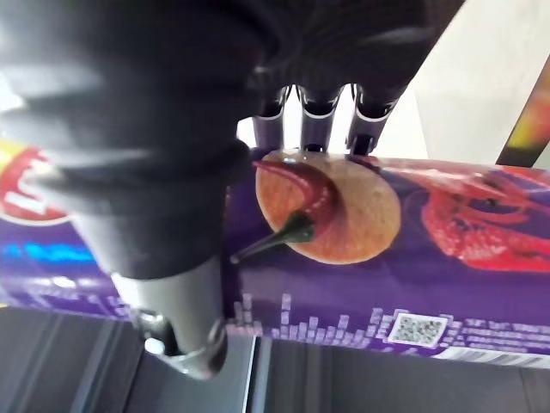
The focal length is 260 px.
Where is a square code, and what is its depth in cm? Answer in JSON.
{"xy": [418, 329], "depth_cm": 8.3}
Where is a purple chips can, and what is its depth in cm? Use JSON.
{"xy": [480, 285], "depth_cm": 8.0}
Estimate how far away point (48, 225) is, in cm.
8.3
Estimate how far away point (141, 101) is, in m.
0.041
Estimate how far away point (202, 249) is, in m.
0.063
